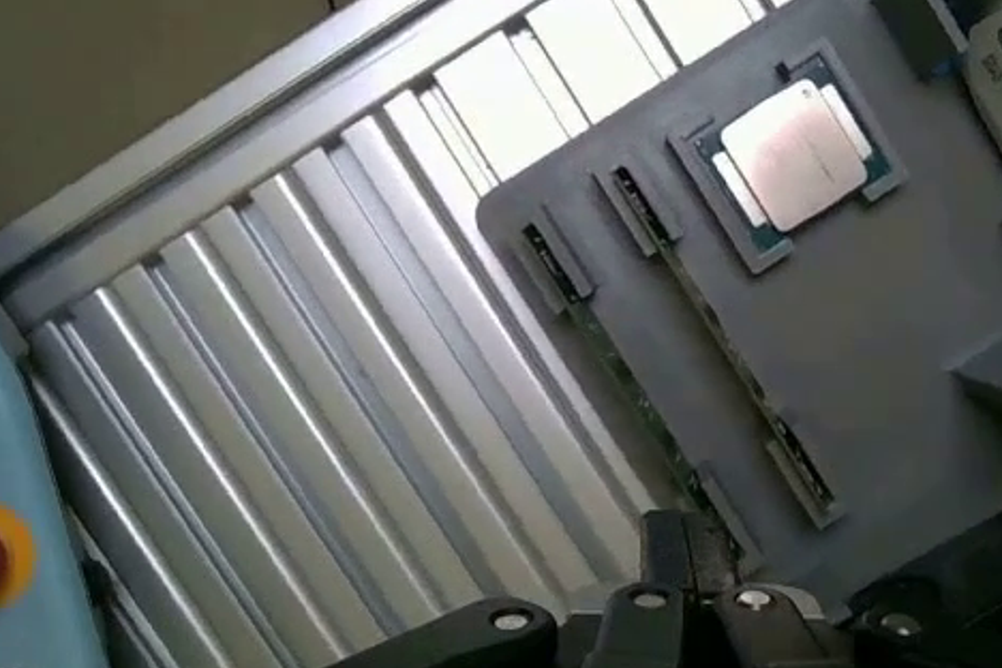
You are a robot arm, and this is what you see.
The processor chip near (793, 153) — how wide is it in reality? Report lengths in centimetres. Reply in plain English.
The processor chip near (793, 153) is approximately 4 cm in width.
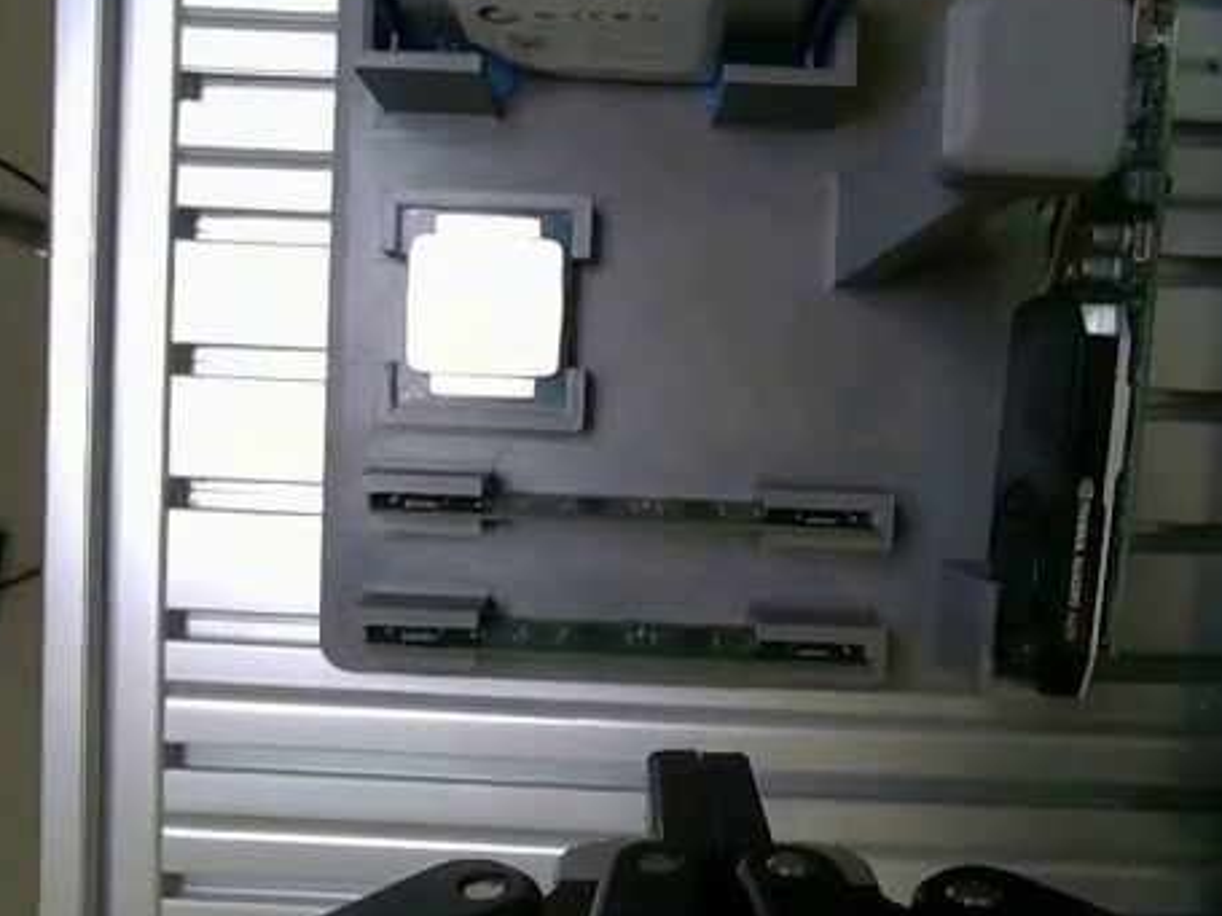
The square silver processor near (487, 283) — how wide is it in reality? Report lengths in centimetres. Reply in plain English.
The square silver processor near (487, 283) is approximately 4 cm in width.
